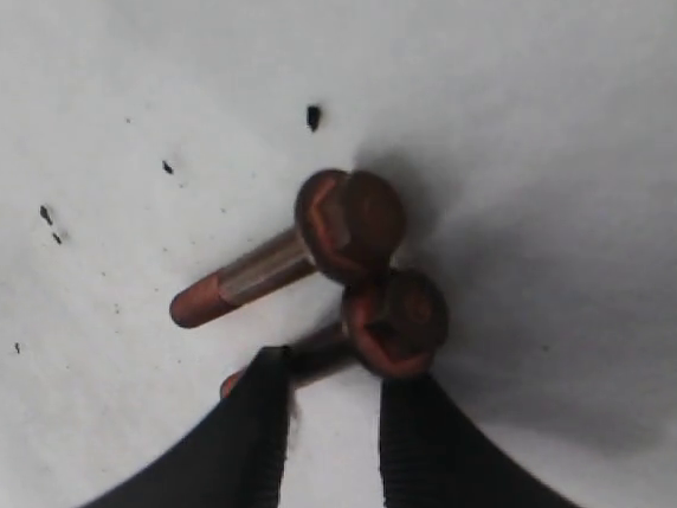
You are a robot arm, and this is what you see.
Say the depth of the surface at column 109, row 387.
182 mm
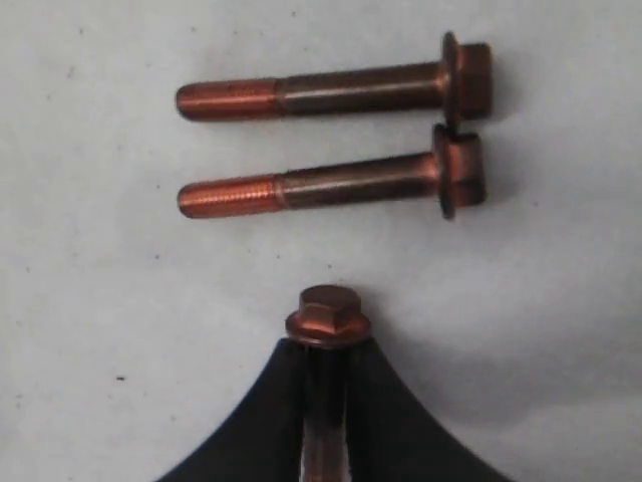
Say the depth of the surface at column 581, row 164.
108 mm
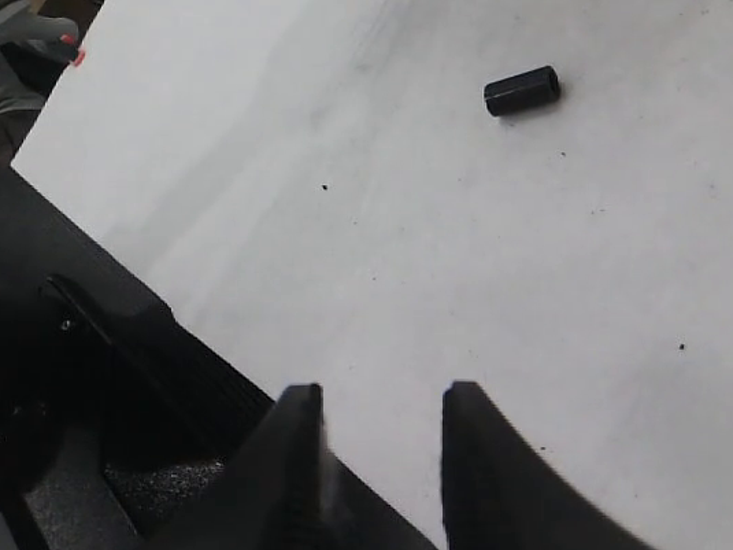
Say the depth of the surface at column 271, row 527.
78 mm
